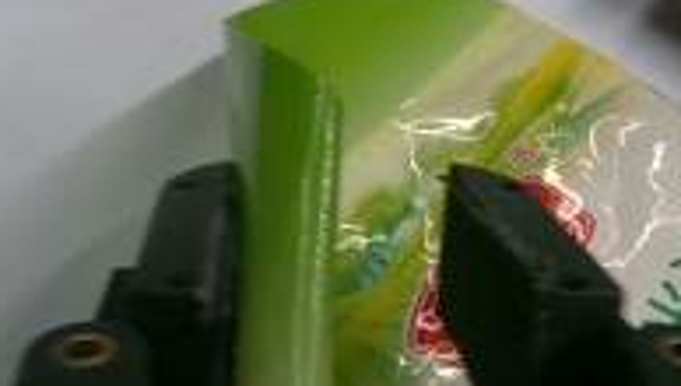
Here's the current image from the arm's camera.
Between pixel column 665, row 19 and pixel column 465, row 226, the nearer to the camera turns out to be pixel column 465, row 226.
distance from pixel column 465, row 226 to pixel column 272, row 303 is roughly 26 mm
The distance between the camera and pixel column 289, row 226 comes out to 84 mm.
